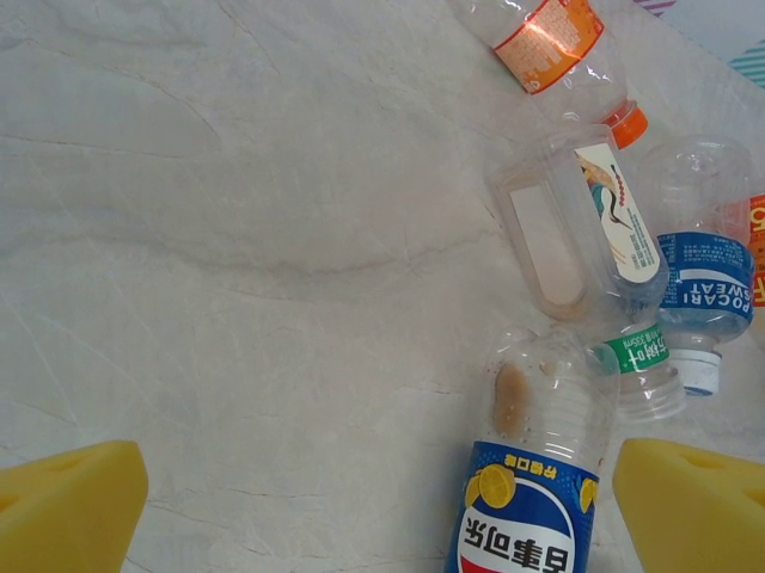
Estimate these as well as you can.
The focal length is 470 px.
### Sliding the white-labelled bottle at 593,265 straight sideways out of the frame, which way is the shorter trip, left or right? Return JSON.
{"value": "right"}

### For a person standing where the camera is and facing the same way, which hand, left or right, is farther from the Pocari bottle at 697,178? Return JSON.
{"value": "left"}

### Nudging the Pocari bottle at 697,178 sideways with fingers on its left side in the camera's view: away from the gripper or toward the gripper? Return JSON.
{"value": "away from the gripper"}

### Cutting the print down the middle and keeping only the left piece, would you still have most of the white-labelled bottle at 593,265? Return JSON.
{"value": "no"}

